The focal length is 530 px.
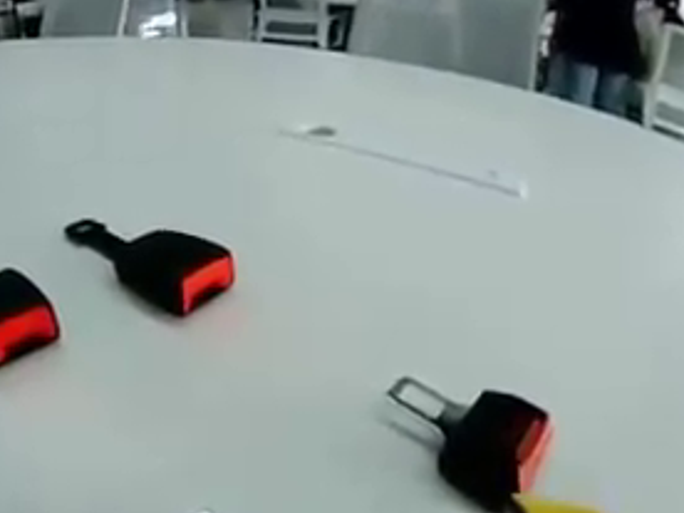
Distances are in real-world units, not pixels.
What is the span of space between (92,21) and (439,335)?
162.0cm

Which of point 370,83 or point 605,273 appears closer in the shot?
point 605,273

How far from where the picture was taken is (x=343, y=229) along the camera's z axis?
1.399ft

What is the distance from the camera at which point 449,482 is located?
9.12 inches

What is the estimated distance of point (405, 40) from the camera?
114.2 centimetres

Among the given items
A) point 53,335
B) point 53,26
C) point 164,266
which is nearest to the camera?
point 53,335

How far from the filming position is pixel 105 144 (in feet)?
1.814

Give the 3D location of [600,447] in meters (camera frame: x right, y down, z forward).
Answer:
(0.155, 0.101, 0.258)

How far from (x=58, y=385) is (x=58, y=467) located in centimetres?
5.7

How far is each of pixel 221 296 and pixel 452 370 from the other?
0.154 meters

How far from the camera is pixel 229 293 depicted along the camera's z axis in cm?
33.6

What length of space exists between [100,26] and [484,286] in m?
1.539

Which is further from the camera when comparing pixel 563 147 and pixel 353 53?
pixel 353 53

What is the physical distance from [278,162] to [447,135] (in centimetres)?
26.4

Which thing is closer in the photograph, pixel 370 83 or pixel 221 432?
pixel 221 432

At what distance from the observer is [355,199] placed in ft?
1.563

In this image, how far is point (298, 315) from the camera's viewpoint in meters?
0.324

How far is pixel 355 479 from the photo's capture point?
8.95 inches

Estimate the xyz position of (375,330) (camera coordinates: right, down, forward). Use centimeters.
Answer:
(2.2, 4.5, 32.2)

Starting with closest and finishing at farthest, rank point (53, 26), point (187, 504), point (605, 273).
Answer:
point (187, 504) → point (605, 273) → point (53, 26)

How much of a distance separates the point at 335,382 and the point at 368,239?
0.535 ft

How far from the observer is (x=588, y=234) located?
1.580 ft

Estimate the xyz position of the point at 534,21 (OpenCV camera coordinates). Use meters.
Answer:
(0.466, -0.512, 1.045)
